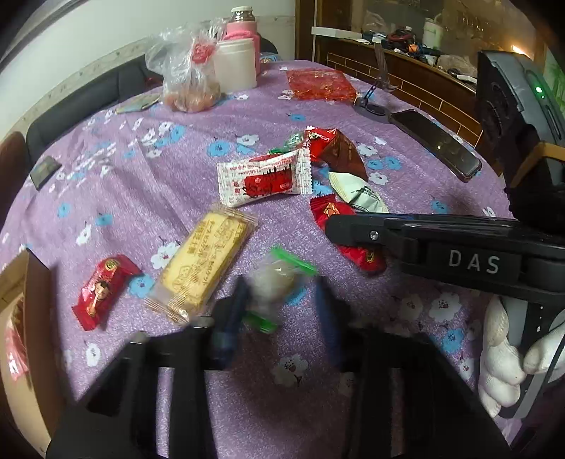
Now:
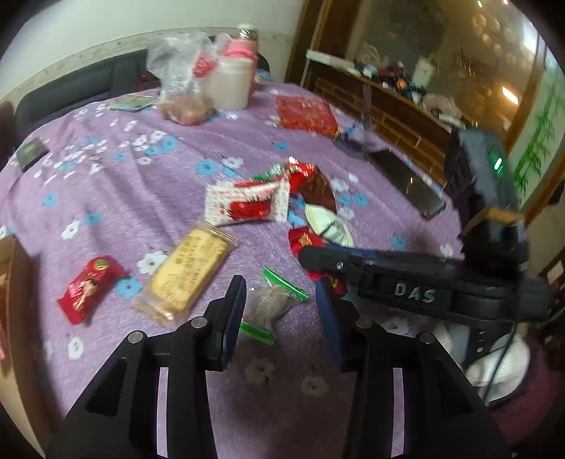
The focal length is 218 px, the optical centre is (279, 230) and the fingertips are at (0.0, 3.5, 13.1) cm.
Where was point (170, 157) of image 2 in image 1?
[180, 145]
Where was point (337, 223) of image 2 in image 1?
[368, 189]
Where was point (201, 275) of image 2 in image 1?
[216, 264]
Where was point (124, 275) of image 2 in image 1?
[137, 273]
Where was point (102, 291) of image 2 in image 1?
[115, 293]
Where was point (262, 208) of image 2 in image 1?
[282, 181]
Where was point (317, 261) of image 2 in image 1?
[348, 233]
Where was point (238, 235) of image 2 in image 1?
[258, 214]
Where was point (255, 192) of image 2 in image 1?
[271, 164]
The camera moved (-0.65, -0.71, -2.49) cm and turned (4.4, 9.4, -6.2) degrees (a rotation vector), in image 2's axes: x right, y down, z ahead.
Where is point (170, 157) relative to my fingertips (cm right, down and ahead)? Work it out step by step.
Same point in image 1: (180, 145)
Lens distortion: too large to triangulate
Estimated depth: about 23.3 cm
Right of the camera: about -13.4 cm
Down from the camera: about -9.0 cm
From the fingertips = (right, down, depth) - fingertips = (-13.4, -9.0, 23.3) - (0.0, 3.5, 13.1) = (-13.4, -12.5, 10.2) cm
Between the fingers? no
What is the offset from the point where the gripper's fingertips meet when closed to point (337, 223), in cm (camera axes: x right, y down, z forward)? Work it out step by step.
Same point in image 1: (368, 189)
Lens distortion: small
With the camera's turn undone = (368, 189) rotated by (-4.4, -9.4, 6.2) degrees = (331, 215)
Disparity in y = 215 - 223 = -8 px, too small to triangulate
Estimated depth: about 19.7 cm
Right of the camera = (x - centre x) * depth / focal length = (337 - 279) * 19.7 / 218 = 5.2 cm
Down from the camera = (y - centre y) * depth / focal length = (223 - 230) * 19.7 / 218 = -0.6 cm
From the fingertips = (right, down, depth) - fingertips = (5.2, -0.6, 19.7) - (0.0, 3.5, 13.1) = (5.2, -4.1, 6.6) cm
Between the fingers? no
